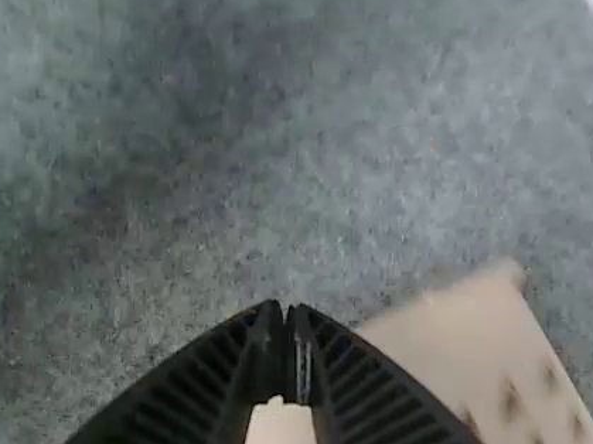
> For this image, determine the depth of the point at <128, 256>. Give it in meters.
0.252 metres
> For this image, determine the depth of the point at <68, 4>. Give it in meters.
0.269 metres
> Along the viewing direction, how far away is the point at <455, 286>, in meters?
0.278 metres
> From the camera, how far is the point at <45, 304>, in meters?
0.242 metres
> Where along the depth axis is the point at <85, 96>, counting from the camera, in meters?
0.262 metres
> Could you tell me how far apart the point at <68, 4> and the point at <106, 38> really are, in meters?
0.021 metres
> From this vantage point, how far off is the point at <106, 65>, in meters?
0.267 metres
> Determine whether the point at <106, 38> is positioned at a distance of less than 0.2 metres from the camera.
No
